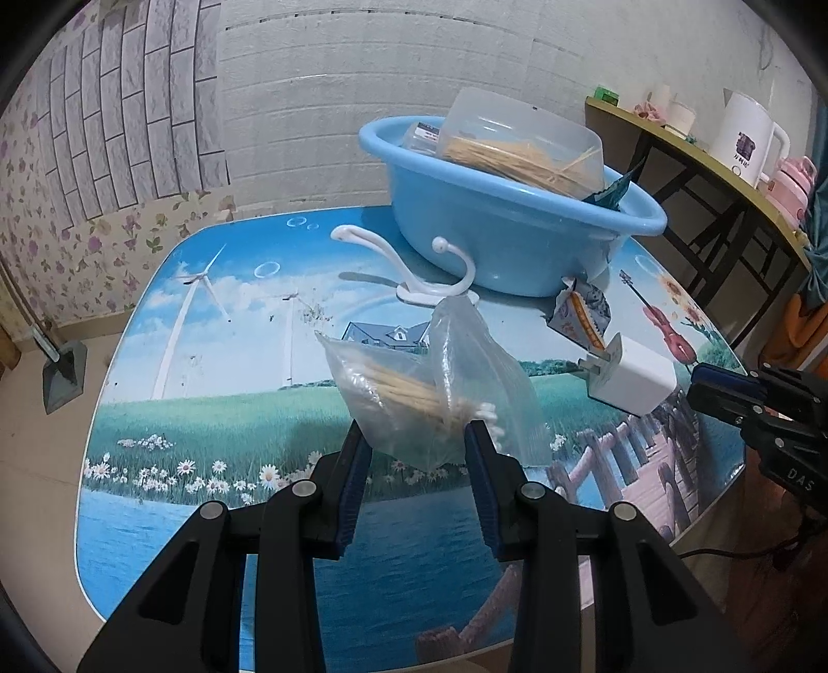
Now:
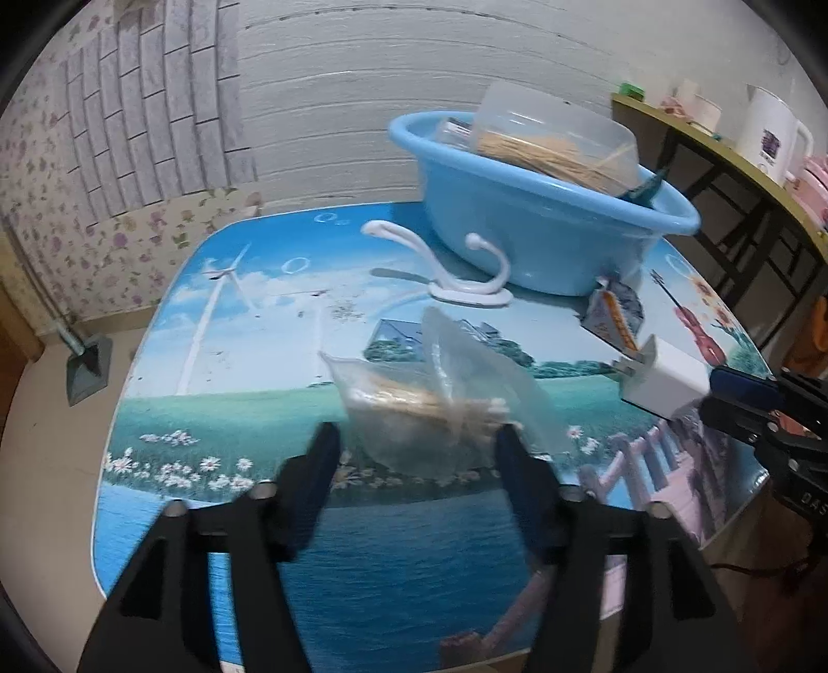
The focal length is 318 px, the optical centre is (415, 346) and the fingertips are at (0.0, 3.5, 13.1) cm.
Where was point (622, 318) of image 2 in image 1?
[588, 317]
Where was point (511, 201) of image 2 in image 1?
[477, 205]
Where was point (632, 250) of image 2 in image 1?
[599, 251]
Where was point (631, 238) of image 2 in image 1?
[597, 239]
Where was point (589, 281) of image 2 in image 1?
[555, 282]
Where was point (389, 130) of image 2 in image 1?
[359, 135]
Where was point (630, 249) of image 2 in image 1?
[597, 250]
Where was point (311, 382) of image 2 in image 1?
[282, 385]
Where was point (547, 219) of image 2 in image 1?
[513, 222]
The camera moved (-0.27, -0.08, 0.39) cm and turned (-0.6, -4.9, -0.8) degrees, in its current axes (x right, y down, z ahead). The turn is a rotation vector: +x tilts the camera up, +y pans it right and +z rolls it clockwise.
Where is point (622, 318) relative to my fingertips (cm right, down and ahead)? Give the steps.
Same point in image 1: (588, 317)
Lens distortion: too large to triangulate
Depth by eye ≈ 17.2 cm
Right of the camera ≈ 13.2 cm
Down from the camera ≈ -1.8 cm
From the fingertips = (right, down, depth) - fingertips = (13.2, -1.8, 17.2) - (0.0, 3.5, 13.1) = (13.2, -5.3, 4.1) cm
If I closed now, would that point be between the fingertips? no
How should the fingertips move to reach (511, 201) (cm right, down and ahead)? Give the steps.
Same point in image 1: (477, 205)
Lens distortion: too large to triangulate
Depth by eye ≈ 14.8 cm
Right of the camera ≈ 5.0 cm
Down from the camera ≈ -7.6 cm
From the fingertips = (right, down, depth) - fingertips = (5.0, -7.6, 14.8) - (0.0, 3.5, 13.1) = (5.0, -11.1, 1.7) cm
If I closed now, would that point be between the fingertips? no
